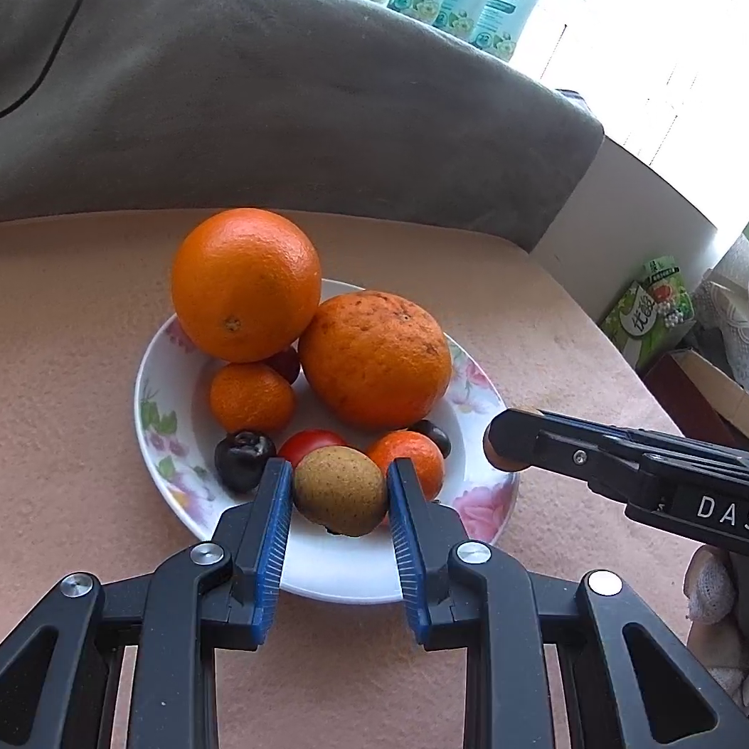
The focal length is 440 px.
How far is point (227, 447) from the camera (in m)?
0.159
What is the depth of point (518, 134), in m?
0.343
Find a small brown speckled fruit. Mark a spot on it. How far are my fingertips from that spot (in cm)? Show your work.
Where the fingertips would meet: pixel (339, 472), depth ≈ 13.1 cm
Small brown speckled fruit: pixel (338, 487), depth ≈ 11.1 cm
Forward = object depth - fingertip depth = 11.1 - 13.1 = -2.0 cm
Right of the fingertips ≈ 0.0 cm
Down from the fingertips ≈ -0.1 cm
Total distance = sqrt(forward^2 + right^2 + down^2) = sqrt((-2.0)^2 + 0.0^2 + (-0.1)^2) = 2.0 cm
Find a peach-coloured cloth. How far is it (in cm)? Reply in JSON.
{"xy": [30, 481], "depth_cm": 14.3}
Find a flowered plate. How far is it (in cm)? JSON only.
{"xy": [354, 570], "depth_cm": 14.5}
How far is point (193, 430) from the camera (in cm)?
17.1
